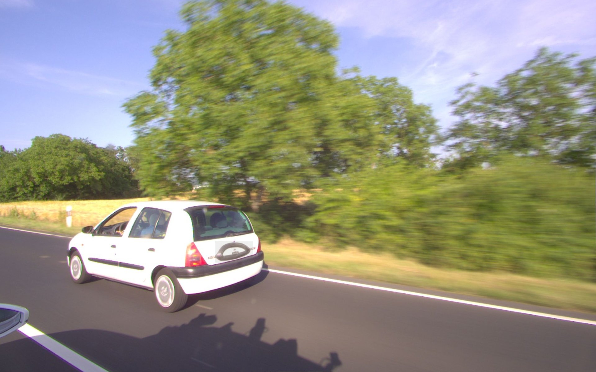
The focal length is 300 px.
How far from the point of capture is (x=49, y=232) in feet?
39.3

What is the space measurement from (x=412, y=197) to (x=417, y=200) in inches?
5.8

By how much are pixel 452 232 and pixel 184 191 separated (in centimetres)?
1291

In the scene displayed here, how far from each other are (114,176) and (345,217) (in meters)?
63.3

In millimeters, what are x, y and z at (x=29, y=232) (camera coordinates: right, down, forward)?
(-10522, 1549, 11937)

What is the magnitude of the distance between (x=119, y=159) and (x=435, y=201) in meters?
82.8

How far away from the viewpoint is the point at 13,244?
9179mm

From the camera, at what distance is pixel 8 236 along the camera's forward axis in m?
10.8

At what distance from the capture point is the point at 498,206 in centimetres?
685

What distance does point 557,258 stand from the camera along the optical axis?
19.2ft

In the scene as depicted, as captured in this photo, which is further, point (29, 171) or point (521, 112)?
point (29, 171)

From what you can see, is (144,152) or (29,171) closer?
(144,152)

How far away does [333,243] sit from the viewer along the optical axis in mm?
9697

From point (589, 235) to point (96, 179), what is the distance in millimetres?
63181

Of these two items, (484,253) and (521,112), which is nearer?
(484,253)

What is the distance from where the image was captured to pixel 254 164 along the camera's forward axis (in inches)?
351

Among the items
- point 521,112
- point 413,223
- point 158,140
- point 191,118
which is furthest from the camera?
point 521,112

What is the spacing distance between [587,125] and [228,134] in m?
15.3

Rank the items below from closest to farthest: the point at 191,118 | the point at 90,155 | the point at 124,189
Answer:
the point at 191,118 < the point at 90,155 < the point at 124,189

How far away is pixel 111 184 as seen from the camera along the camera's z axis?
61.7m

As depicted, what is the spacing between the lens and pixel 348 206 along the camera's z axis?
972 cm

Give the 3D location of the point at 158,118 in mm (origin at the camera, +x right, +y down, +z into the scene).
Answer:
(-4400, -2213, 9582)

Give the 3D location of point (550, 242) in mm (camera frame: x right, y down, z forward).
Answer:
(5059, 988, 6115)
